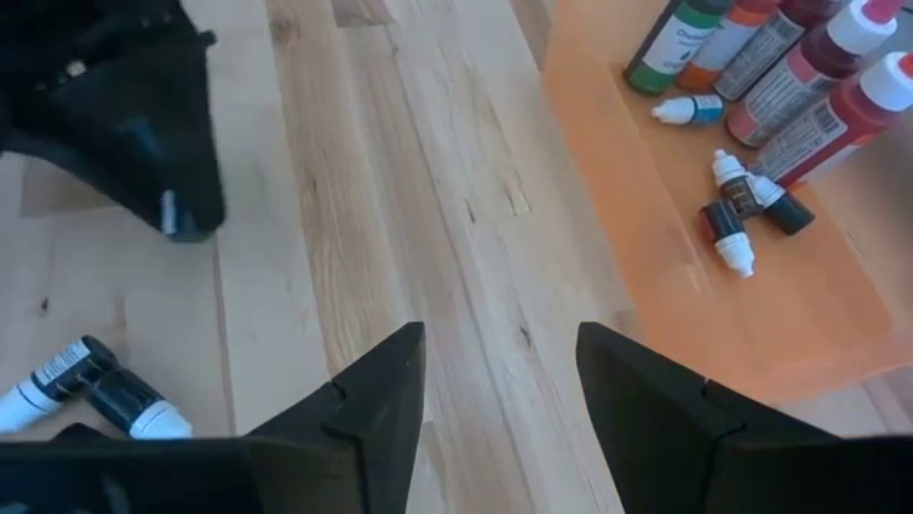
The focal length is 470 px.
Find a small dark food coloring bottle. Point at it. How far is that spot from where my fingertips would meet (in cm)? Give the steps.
Where the fingertips would meet: pixel (502, 340), depth ≈ 10.9 cm
Small dark food coloring bottle: pixel (64, 377), depth ≈ 19.0 cm
Ahead = object depth - fingertip depth = 19.0 - 10.9 = 8.1 cm
Right of the fingertips ≈ -17.2 cm
Down from the fingertips ≈ 2.9 cm
Straight-line distance = √(ahead² + right² + down²) = √(8.1² + (-17.2)² + 2.9²) = 19.2 cm
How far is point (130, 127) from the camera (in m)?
0.172
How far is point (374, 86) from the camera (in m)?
0.298
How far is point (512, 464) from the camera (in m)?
0.220
